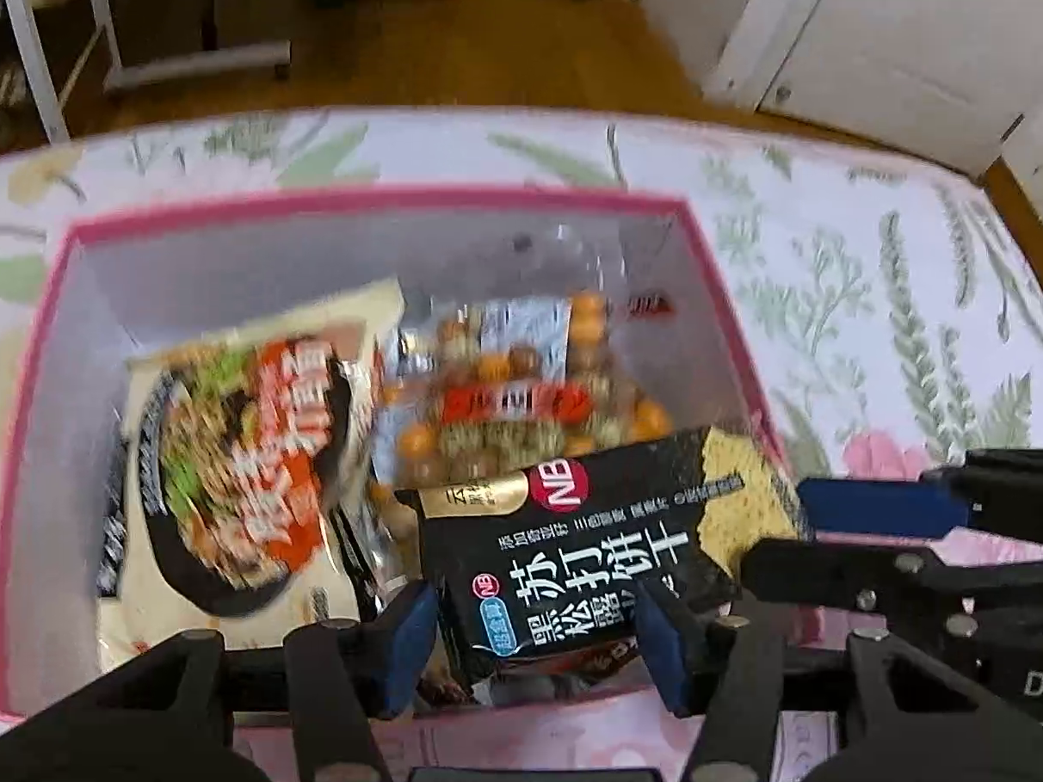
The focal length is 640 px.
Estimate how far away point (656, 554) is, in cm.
18.5
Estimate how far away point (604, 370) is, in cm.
26.9
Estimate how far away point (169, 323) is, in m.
0.29
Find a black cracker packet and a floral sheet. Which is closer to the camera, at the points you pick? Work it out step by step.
Black cracker packet: at (533, 558), depth ≈ 18.7 cm
Floral sheet: at (897, 325), depth ≈ 42.1 cm
Depths: 18.7 < 42.1
Closer: black cracker packet
